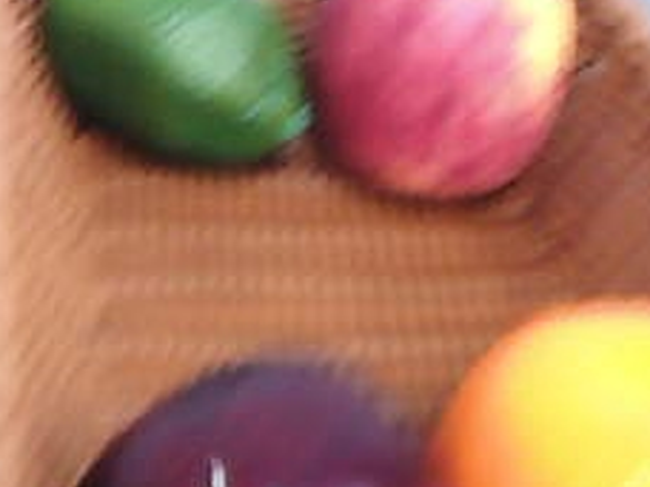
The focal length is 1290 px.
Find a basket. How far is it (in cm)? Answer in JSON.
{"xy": [44, 314], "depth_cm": 27.2}
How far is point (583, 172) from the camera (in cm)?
36.5
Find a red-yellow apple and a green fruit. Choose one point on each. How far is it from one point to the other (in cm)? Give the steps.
Red-yellow apple: at (446, 61), depth ≈ 33.5 cm
Green fruit: at (178, 49), depth ≈ 34.5 cm
Difference across the image ≈ 7.0 cm
Depth difference = 34.5 - 33.5 = 1.0 cm
Distance = √(difference across the image² + depth difference²) = √(7.0² + 1.0²) = 7.1 cm
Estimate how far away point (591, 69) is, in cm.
37.7
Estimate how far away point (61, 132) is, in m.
0.358
